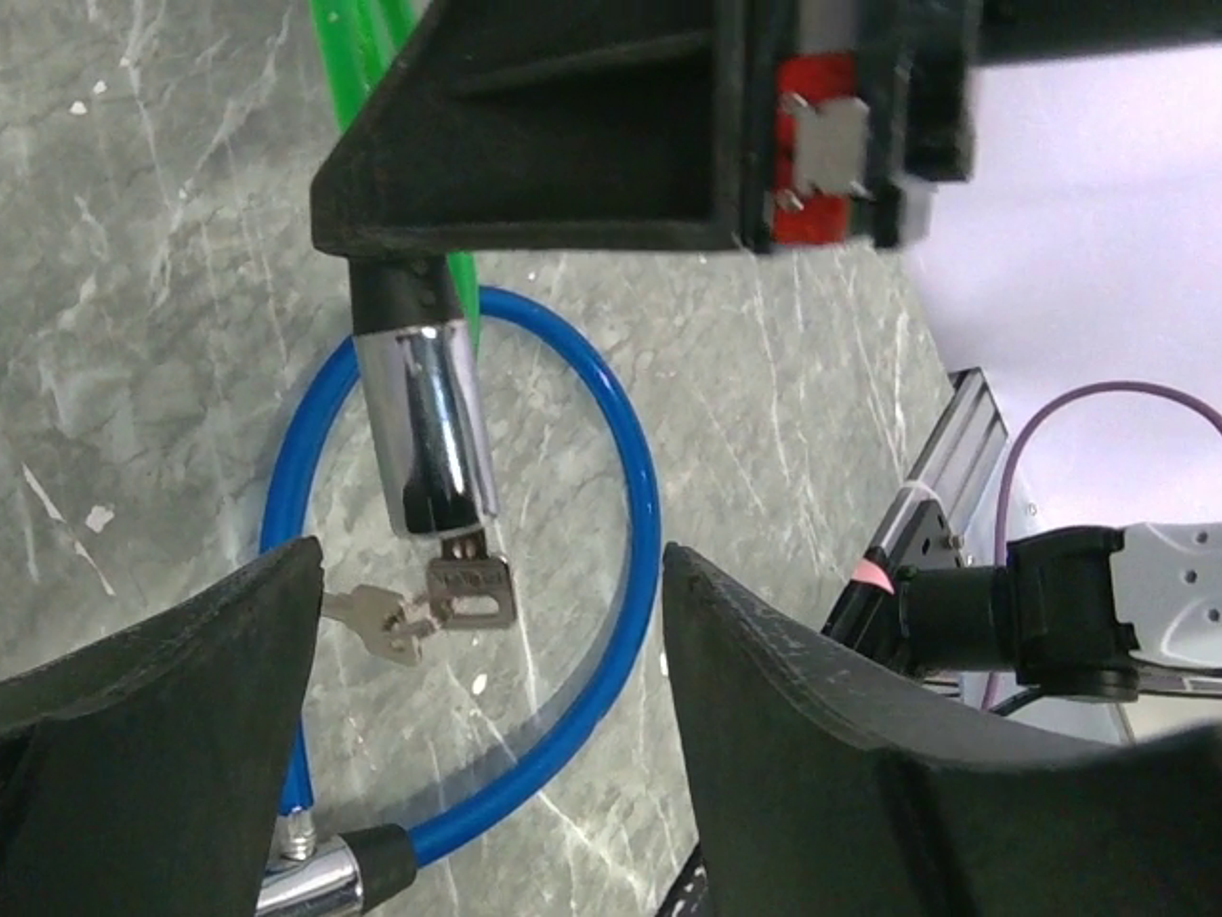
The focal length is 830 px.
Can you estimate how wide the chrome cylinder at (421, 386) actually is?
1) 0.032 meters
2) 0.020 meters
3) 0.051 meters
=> 2)
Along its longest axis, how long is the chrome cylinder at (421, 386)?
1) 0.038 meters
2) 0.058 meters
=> 1)
